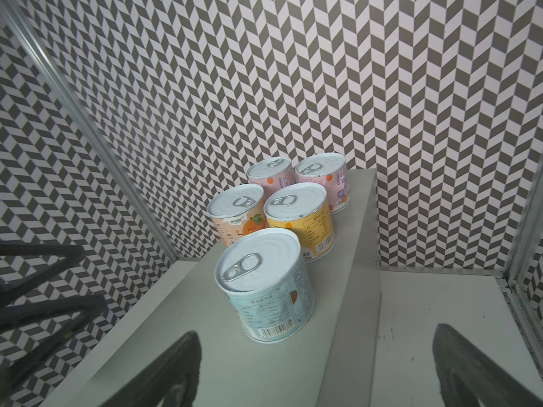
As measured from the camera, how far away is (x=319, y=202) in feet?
0.778

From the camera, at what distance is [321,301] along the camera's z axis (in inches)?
8.25

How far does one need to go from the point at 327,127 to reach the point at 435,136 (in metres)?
0.229

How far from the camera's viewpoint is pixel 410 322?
1.579 feet

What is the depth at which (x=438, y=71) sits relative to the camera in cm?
38.4

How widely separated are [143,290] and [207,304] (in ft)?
2.762

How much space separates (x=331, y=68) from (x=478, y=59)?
257 mm

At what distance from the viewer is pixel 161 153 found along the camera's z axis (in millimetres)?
788

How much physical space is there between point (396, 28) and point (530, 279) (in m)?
0.596

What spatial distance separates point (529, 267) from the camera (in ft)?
1.423

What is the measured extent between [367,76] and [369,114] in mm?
69

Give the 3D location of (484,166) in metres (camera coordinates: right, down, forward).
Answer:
(0.446, -0.076, 0.414)

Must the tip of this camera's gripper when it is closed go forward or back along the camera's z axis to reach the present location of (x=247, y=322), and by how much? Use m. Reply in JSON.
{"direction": "forward", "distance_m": 0.097}

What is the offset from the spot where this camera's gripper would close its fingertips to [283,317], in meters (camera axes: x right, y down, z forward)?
(-0.004, 0.032, 0.092)

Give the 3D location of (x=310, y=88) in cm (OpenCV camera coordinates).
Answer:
(9.1, -23.5, 50.1)

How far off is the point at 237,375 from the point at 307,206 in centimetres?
15.2

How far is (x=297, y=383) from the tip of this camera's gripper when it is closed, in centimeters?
9.8

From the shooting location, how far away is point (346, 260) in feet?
0.791

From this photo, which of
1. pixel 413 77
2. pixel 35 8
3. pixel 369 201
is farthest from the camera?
pixel 35 8

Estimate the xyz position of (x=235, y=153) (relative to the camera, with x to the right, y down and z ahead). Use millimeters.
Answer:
(-91, -127, 672)

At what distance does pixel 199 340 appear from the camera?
3.98 inches

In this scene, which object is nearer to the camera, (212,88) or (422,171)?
(422,171)

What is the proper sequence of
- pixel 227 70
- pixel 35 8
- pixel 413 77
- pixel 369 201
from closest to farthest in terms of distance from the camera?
pixel 369 201 < pixel 413 77 < pixel 227 70 < pixel 35 8

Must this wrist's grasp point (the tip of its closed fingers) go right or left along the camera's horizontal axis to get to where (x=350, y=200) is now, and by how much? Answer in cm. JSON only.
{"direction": "right", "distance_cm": 10.8}

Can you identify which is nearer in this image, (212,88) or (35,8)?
(212,88)

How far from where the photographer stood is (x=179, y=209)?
0.892 meters

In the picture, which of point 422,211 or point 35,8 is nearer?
point 422,211
